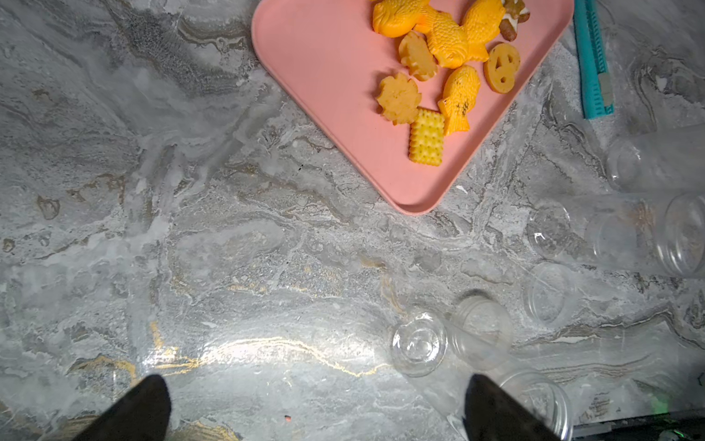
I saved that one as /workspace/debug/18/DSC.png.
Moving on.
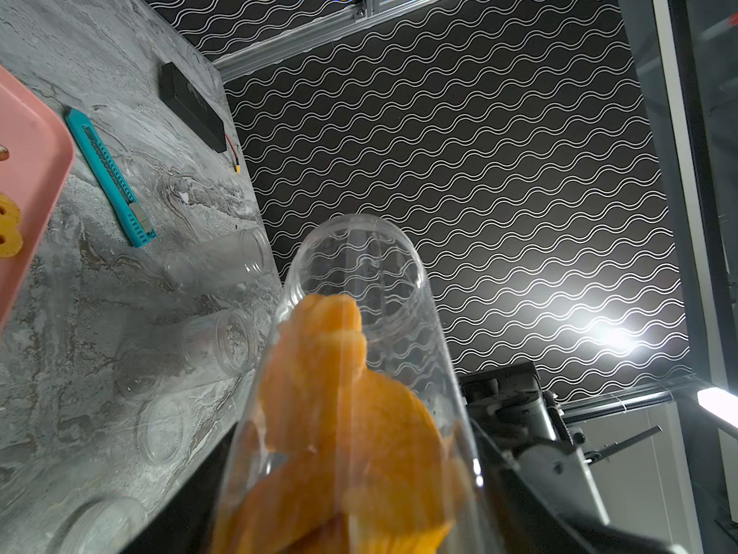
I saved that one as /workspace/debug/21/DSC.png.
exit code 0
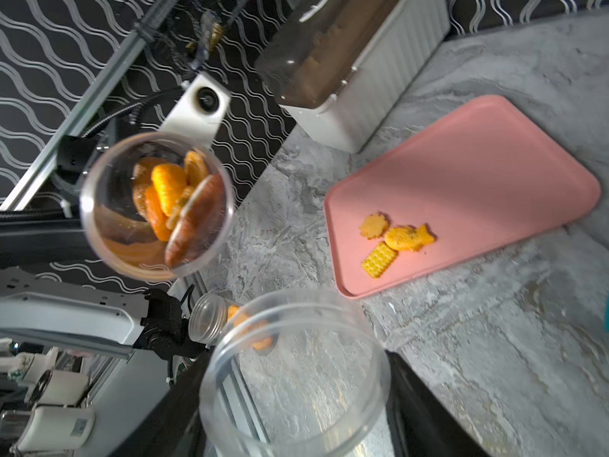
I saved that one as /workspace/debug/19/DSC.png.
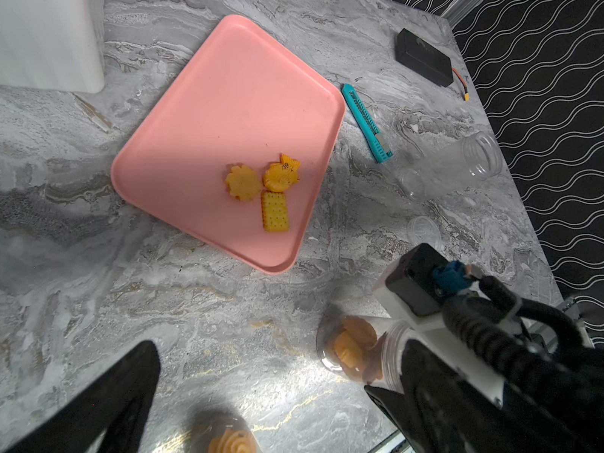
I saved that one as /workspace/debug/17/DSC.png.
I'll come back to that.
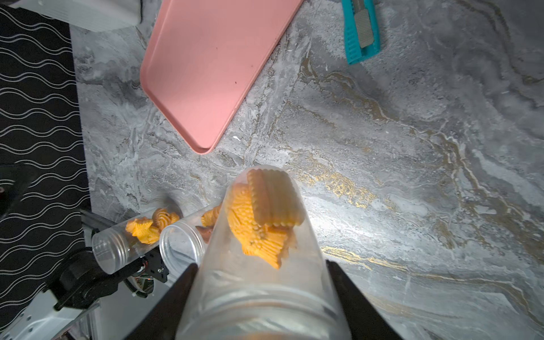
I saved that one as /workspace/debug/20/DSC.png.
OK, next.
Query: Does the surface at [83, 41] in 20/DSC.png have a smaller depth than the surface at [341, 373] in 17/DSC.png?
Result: No
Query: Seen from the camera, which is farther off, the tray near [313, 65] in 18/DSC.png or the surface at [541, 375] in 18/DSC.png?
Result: surface at [541, 375] in 18/DSC.png
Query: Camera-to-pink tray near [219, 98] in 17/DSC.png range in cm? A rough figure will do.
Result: 32
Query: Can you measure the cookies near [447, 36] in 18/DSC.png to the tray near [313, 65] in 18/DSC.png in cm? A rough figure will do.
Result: 13
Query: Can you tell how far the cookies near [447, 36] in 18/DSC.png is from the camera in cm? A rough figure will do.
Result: 29
